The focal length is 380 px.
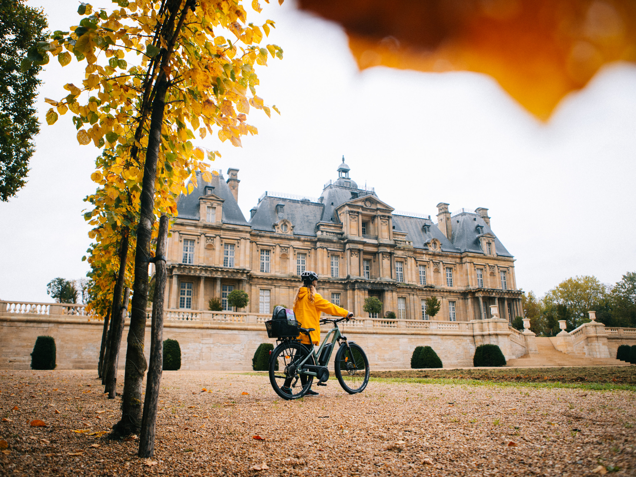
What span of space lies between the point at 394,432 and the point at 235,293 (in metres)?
25.6

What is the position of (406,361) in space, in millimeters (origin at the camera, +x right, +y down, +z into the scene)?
(5248, 7334, 23144)

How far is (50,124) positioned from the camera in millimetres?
3402

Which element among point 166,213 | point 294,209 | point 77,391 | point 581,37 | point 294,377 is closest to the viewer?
point 581,37

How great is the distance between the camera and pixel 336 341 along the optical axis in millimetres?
6421

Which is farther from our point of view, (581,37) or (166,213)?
(166,213)

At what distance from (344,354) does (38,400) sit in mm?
4463

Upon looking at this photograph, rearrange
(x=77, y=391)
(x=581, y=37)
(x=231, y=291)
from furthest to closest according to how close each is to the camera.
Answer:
1. (x=231, y=291)
2. (x=77, y=391)
3. (x=581, y=37)

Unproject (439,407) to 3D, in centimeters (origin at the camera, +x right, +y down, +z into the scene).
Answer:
(150, 208, 478)

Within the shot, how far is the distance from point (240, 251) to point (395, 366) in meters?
15.6

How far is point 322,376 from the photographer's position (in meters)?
5.66

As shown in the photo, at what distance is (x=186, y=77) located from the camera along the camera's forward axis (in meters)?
3.58

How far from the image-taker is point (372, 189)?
42.1 m

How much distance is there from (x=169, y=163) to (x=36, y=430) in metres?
2.76

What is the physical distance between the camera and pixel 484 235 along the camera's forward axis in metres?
44.4

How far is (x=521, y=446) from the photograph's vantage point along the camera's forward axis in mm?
2880

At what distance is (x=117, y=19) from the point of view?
3440 millimetres

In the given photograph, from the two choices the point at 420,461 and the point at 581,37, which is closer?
the point at 581,37

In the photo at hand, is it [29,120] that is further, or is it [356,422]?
[29,120]

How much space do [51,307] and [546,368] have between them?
2209cm

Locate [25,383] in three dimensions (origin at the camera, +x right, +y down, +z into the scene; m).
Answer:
(-6.34, 3.15, 8.15)

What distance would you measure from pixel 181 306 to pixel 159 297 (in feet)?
92.8

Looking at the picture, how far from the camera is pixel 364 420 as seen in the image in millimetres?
3915
